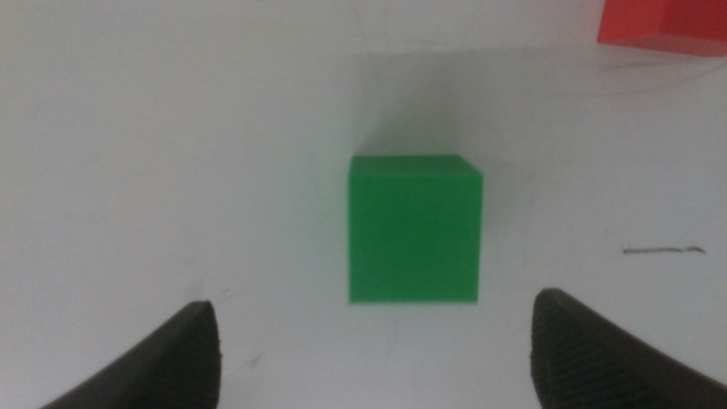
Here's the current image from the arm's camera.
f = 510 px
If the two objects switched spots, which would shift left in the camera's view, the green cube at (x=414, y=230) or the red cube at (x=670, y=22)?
the red cube
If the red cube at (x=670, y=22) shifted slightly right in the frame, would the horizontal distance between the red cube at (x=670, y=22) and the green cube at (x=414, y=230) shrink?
no
